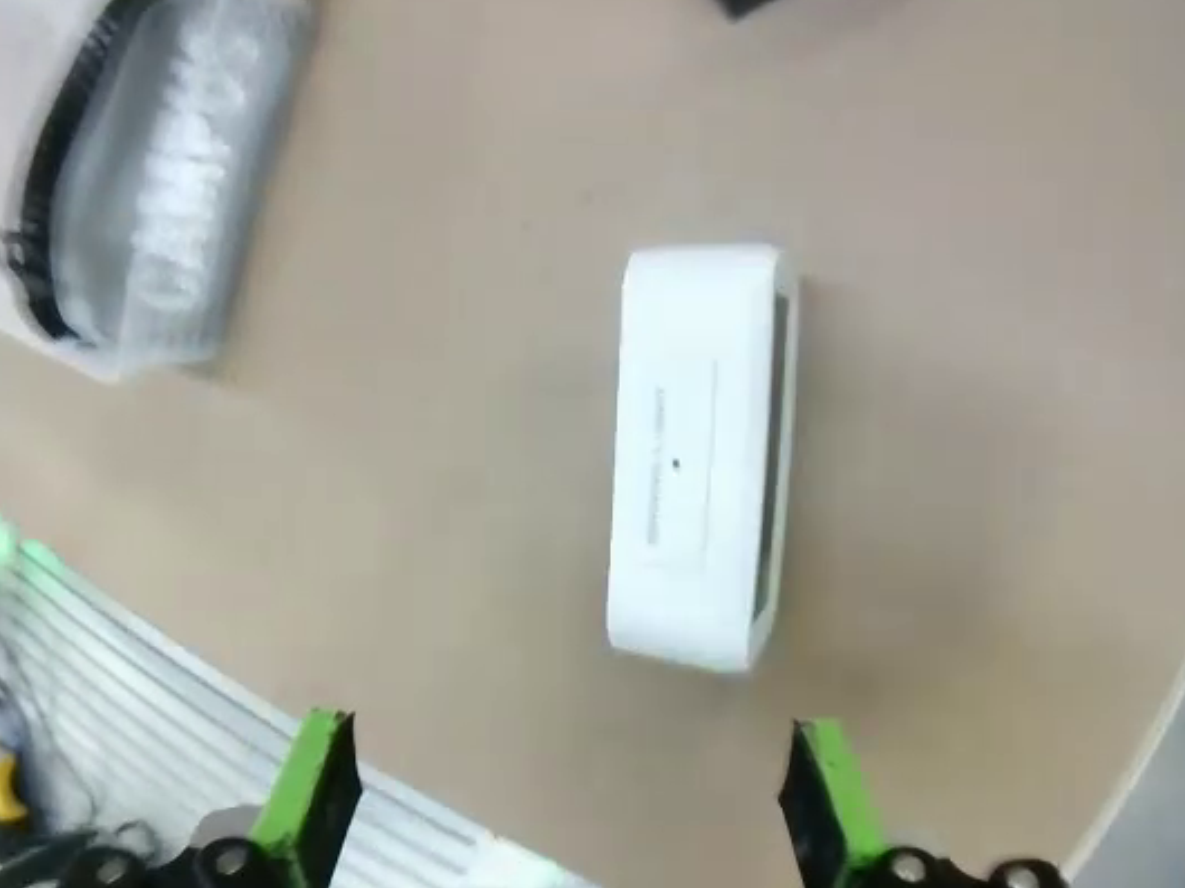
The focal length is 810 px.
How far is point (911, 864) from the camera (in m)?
0.09
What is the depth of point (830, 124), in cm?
27.2
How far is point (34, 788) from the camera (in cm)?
78.6
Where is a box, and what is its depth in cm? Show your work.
Position in the image: (700, 457)
Edges: (693, 666), (713, 246)
Apparent size = √((713 − 693)² + (666 − 246)²) = 420 px
True size ≈ 13.2 cm
Depth = focal length × true size ÷ apparent size = 810 × 13.2 ÷ 420 = 25.5 cm
